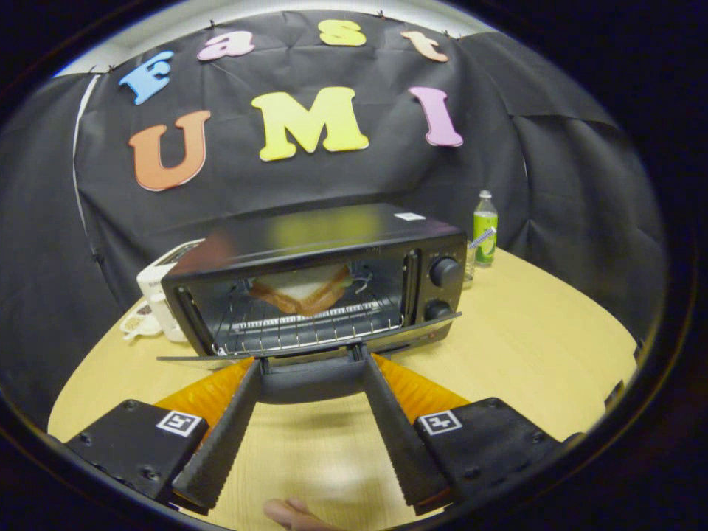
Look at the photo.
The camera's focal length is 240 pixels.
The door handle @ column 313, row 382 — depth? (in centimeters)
13.4 cm
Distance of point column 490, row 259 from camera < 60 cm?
Yes
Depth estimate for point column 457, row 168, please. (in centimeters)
74.6 cm
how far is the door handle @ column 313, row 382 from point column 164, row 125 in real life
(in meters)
0.970 m
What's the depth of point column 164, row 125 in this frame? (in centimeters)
49.8 cm
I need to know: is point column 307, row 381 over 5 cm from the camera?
Yes
